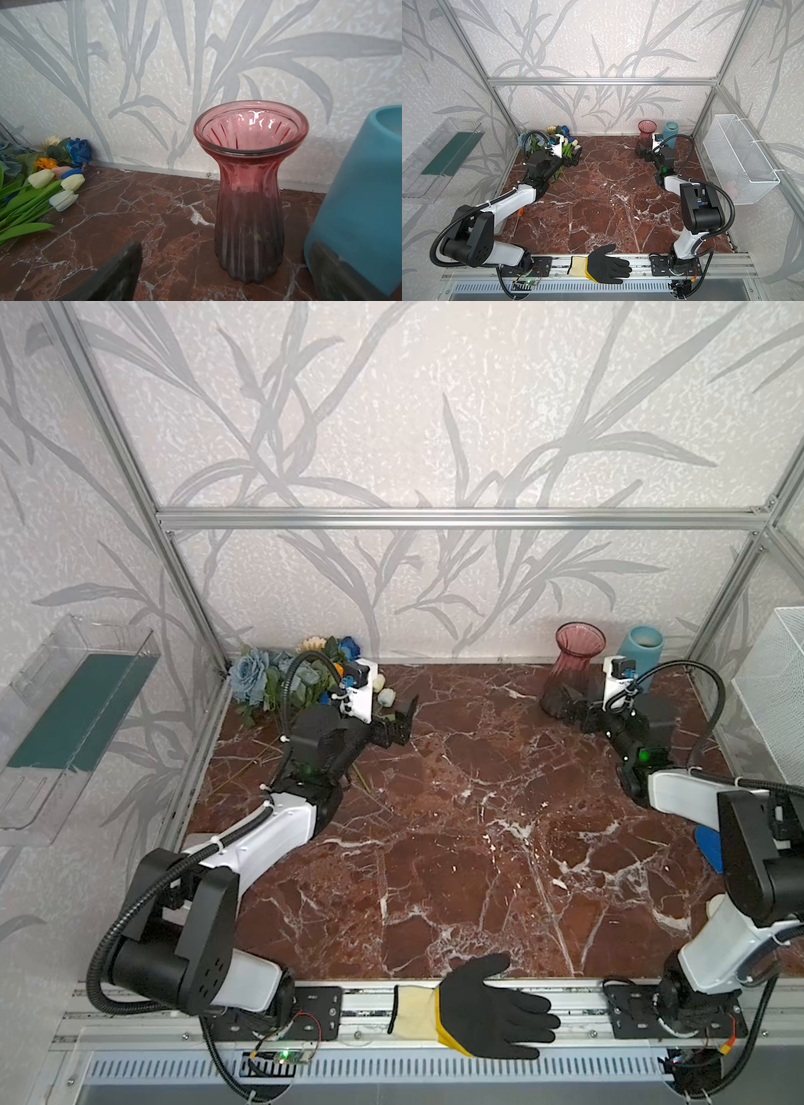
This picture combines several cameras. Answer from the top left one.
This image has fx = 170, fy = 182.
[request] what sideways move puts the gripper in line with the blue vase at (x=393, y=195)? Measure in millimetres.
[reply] Right 130 mm
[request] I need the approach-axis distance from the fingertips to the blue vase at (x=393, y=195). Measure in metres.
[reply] 0.037 m
